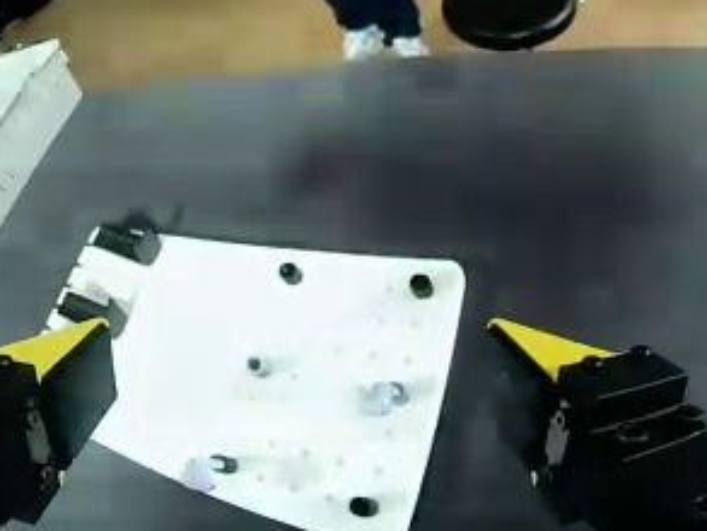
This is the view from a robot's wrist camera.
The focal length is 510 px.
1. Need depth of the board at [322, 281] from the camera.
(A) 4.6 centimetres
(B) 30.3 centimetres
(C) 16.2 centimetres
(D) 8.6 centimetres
(B)
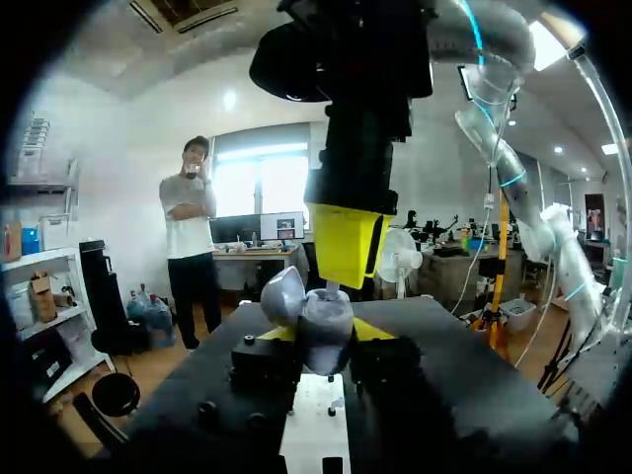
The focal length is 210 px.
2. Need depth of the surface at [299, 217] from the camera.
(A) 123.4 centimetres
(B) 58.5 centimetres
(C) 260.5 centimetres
(C)
